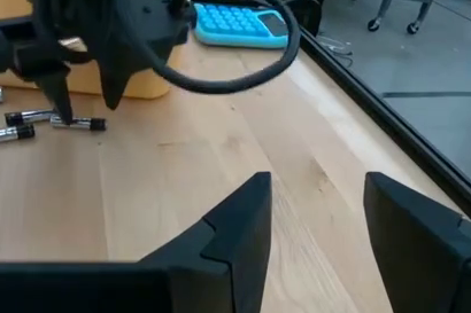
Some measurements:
the battery at (20, 132) left/right from fingers: left: 22 centimetres
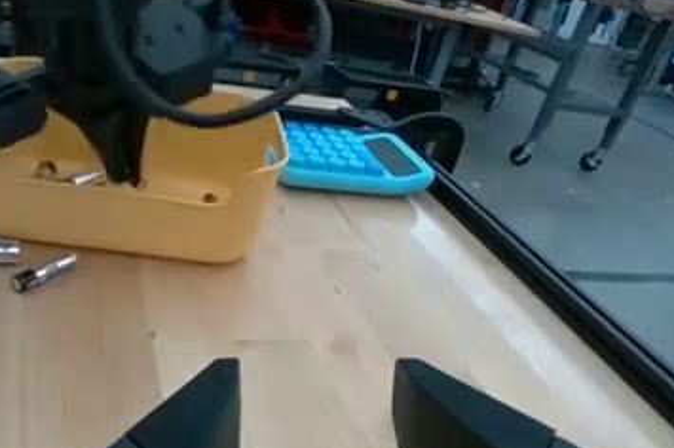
the yellow tray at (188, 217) left/right from fingers: left: 6 centimetres
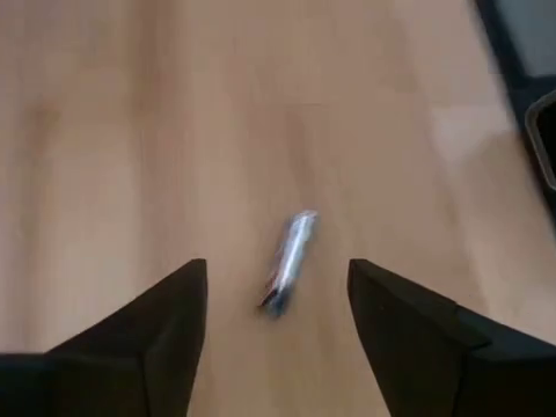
the silvery battery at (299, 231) left/right from fingers: right: 1 centimetre
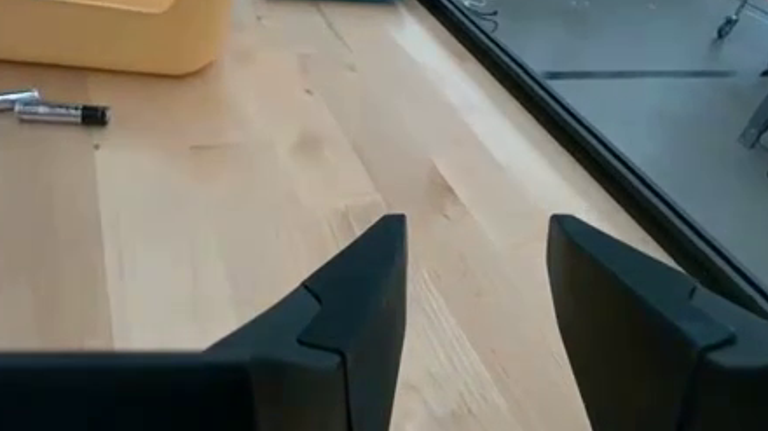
the battery at (35, 110) left/right from fingers: left: 22 centimetres
